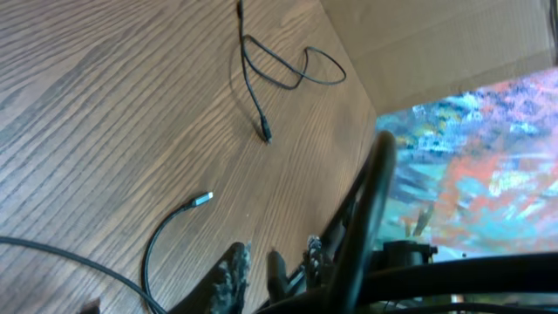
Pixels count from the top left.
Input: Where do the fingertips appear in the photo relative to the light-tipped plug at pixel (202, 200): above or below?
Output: below
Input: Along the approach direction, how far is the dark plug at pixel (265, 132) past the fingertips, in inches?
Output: roughly 13.3 inches
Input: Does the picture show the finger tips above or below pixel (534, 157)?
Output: below
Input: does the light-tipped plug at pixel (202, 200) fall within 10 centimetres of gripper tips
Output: no
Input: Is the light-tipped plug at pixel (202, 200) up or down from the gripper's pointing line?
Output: down
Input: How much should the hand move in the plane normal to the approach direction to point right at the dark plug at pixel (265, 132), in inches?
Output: 0.9 inches to the left, 3.3 inches down
